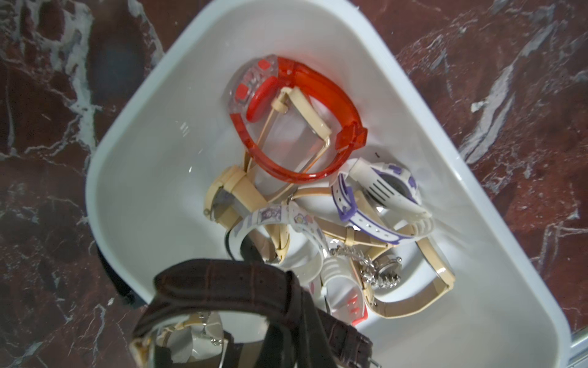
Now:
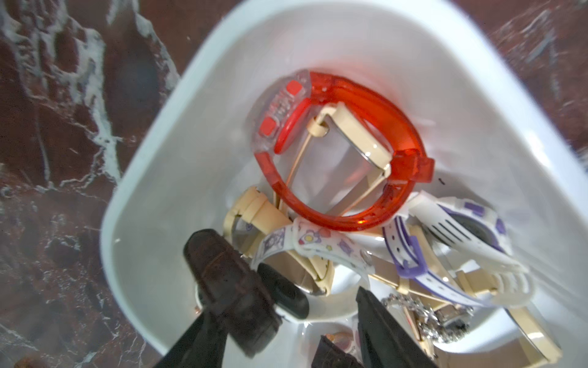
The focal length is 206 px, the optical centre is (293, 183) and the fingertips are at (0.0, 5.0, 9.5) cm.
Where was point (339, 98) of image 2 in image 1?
[298, 82]
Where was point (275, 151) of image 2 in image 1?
[247, 117]
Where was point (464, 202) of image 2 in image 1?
[389, 165]
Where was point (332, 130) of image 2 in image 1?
[291, 108]
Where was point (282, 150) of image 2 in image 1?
[253, 119]
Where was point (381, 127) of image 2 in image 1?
[330, 107]
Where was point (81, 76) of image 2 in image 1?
[64, 45]
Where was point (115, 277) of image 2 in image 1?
[98, 224]
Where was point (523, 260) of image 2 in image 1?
[429, 210]
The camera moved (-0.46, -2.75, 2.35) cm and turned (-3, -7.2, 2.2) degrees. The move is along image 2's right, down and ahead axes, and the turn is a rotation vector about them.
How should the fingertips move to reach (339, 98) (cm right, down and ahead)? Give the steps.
Same point in image 1: (298, 82)
Lens distortion: small, but non-square pixels can throw off triangulation
Depth ≈ 9.7 cm
Right of the camera ≈ 2.2 cm
Down from the camera ≈ -3.7 cm
Offset = (right, down, depth) - fingertips = (2.2, -3.7, 9.7) - (0.0, 5.0, 9.5) = (2.2, -8.7, 0.2) cm
Between the fingers? no
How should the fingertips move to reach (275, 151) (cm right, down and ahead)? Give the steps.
Same point in image 1: (247, 117)
Lens distortion: small
Without the rotation = (247, 117) rotated by (3, 7.2, -2.2) degrees = (270, 108)
Parallax in y = 108 - 151 = -43 px
Pixels from centre = 108 - 183 = -75 px
Depth = (focal length × move down - pixels from centre × move ahead) / parallax = (206 × (-2.75) - (-75) × 2.35) / (-43) = (-566.5 - (-176.25)) / (-43) = -390.25 / (-43) = 9.1 cm
Right of the camera = (x - centre x) × depth / focal length = (275 - 293) × 9.1 / 206 = -0.8 cm
Down from the camera = (y - centre y) × depth / focal length = (151 - 183) × 9.1 / 206 = -1.4 cm
Offset = (right, down, depth) - fingertips = (-0.8, -1.4, 9.1) - (0.0, 5.0, 9.5) = (-0.8, -6.4, -0.4) cm
Between the fingers? no
